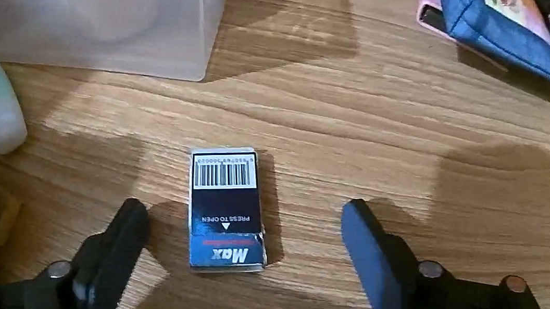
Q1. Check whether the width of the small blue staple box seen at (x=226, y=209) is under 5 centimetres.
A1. yep

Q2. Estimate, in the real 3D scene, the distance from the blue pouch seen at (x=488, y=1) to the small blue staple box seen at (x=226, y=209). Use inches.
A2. 6.7 inches

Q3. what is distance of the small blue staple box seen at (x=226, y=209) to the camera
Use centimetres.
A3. 11.5 centimetres

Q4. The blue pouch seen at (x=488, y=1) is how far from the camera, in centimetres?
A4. 12.6 centimetres

